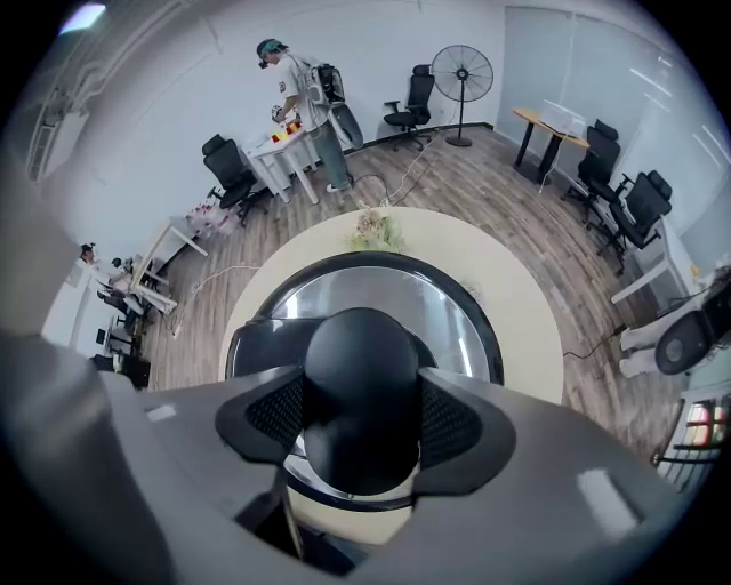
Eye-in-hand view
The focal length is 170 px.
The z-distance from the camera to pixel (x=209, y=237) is 241 cm.
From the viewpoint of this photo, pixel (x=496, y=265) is 41 cm away.
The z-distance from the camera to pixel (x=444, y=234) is 49 cm.
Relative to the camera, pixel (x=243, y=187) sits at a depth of 181 cm.
